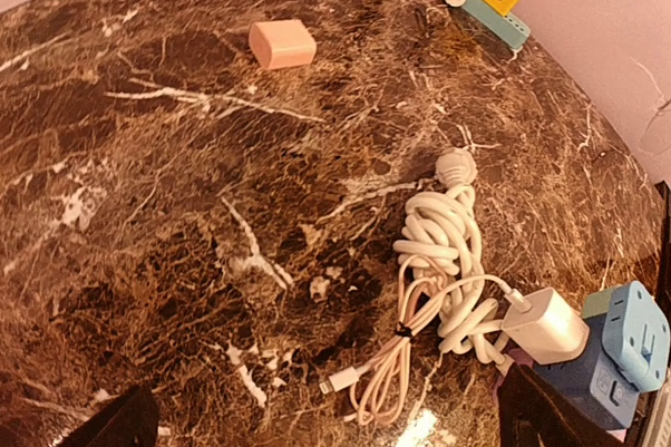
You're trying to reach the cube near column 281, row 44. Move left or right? left
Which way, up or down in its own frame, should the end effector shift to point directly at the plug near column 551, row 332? down
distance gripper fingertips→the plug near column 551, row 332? 16.7 centimeters
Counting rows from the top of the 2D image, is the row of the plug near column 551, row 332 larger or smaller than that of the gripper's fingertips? smaller
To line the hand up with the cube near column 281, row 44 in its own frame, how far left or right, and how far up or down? 2.3 centimeters left, then 8.9 centimeters up
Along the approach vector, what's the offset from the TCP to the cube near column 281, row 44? 25.1 centimeters
